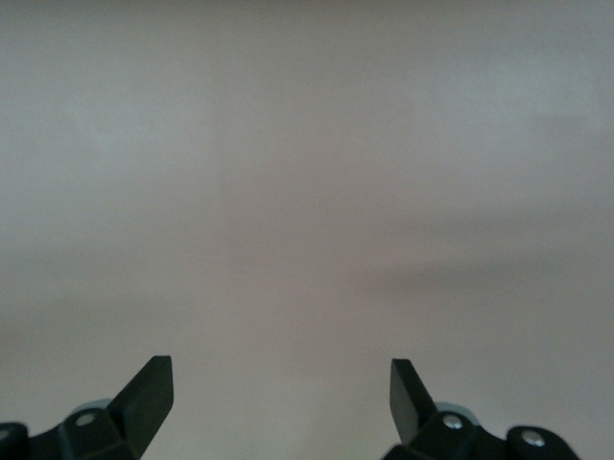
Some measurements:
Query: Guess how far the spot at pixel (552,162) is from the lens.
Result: around 55.2 cm
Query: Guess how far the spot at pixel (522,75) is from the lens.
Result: around 52.9 cm
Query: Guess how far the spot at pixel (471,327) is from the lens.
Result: around 59.9 cm
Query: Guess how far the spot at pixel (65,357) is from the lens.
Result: around 59.8 cm
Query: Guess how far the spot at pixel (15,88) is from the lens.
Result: around 52.2 cm
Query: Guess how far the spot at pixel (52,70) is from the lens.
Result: around 51.8 cm
